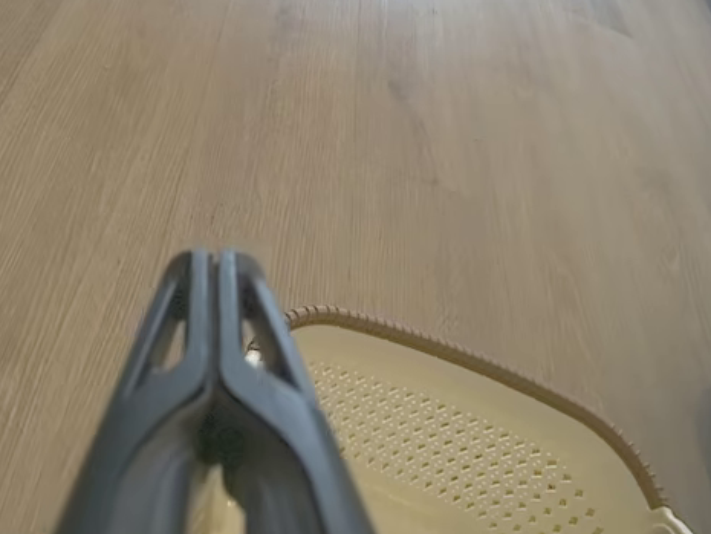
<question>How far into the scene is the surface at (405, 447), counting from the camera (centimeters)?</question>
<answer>That's 57.7 cm.</answer>
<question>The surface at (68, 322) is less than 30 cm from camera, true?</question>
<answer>no</answer>
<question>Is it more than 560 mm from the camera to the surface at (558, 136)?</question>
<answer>yes</answer>
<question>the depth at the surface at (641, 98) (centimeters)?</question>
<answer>About 123.9 cm.</answer>
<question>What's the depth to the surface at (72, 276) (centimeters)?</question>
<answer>Maybe 60.0 cm.</answer>
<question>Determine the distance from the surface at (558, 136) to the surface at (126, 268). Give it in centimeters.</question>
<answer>Straight line: 66.9 cm.</answer>
